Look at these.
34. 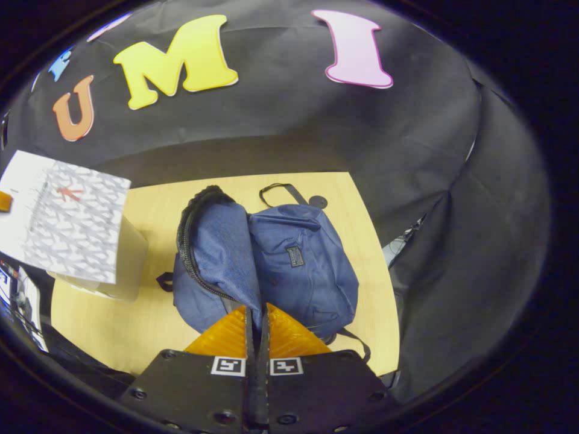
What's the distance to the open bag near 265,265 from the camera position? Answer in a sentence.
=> By my estimate, the open bag near 265,265 is 39.7 cm from the camera.
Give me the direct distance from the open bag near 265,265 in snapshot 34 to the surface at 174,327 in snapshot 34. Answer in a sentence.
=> From the open bag near 265,265 in snapshot 34 to the surface at 174,327 in snapshot 34 it is 27.7 cm.
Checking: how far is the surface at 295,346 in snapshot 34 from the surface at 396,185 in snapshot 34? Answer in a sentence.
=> Measured in 3D, the distance from the surface at 295,346 in snapshot 34 to the surface at 396,185 in snapshot 34 is 76.0 cm.
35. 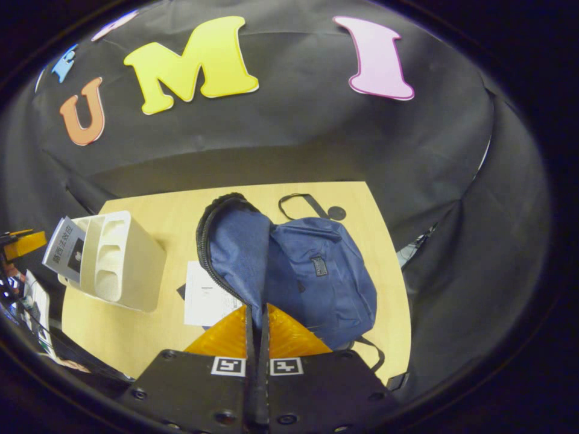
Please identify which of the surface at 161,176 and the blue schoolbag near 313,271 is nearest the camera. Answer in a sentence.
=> Of the surface at 161,176 and the blue schoolbag near 313,271, the shallower in depth is the blue schoolbag near 313,271.
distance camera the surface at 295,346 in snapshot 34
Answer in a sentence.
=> The photo places the surface at 295,346 in snapshot 34 at a depth of 8.2 cm.
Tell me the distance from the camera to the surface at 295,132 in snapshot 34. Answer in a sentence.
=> The distance from the camera to the surface at 295,132 in snapshot 34 is 53.1 cm.
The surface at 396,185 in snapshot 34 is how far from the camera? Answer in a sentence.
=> The distance between the lens and the surface at 396,185 in snapshot 34 is 68.3 cm.
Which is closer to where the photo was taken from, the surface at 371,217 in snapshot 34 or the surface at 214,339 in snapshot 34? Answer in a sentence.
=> Measured from the camera, the closer of the surface at 371,217 in snapshot 34 and the surface at 214,339 in snapshot 34 is the surface at 214,339 in snapshot 34.
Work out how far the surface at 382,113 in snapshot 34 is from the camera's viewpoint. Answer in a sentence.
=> The depth of the surface at 382,113 in snapshot 34 is 47.0 cm.
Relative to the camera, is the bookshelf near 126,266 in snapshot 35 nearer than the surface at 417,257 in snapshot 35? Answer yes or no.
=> Yes
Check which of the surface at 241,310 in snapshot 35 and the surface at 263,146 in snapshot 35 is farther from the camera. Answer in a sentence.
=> Comparing how far the surface at 241,310 in snapshot 35 and the surface at 263,146 in snapshot 35 are from the camera, the farther is the surface at 263,146 in snapshot 35.
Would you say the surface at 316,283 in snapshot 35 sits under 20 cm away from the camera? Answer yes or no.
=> No
